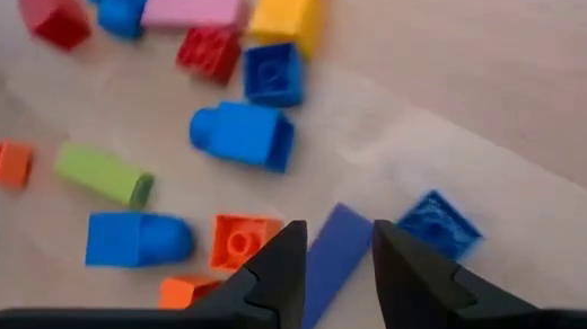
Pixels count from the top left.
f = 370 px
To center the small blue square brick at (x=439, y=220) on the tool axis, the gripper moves 2.1 inches right and 1.1 inches down.
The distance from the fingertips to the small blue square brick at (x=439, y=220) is 3.3 inches.
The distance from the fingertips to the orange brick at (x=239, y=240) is 4.3 inches.
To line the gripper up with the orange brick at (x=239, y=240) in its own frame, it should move 1.8 inches left and 2.1 inches down.
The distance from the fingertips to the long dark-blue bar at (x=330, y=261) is 3.4 inches.
